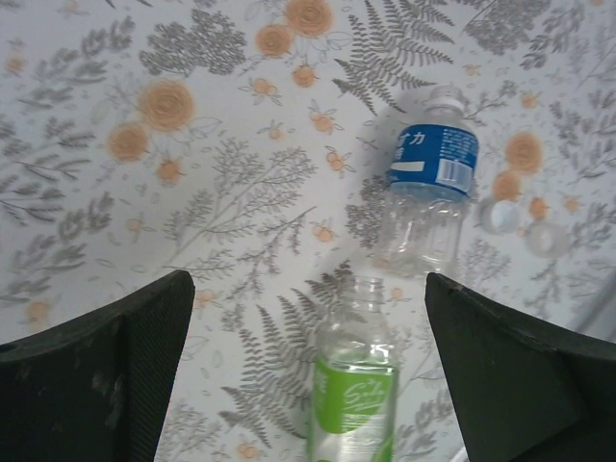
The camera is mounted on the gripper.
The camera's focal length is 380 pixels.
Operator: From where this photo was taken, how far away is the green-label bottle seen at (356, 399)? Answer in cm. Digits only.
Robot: 25.0
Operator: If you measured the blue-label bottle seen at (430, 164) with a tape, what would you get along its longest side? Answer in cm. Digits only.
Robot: 15.9
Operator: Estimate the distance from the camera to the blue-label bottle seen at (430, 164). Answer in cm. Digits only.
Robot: 27.4
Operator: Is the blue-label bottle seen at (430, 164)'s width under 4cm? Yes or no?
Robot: No.
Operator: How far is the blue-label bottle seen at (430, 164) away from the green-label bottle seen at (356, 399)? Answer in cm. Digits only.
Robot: 17.3
